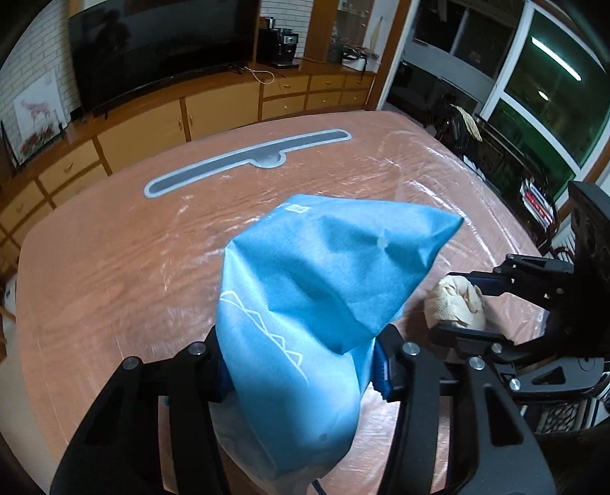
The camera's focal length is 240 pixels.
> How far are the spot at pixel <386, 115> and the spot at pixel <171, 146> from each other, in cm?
132.3 cm
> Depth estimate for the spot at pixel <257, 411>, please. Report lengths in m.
0.065 m
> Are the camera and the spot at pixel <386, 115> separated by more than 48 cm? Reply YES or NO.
NO
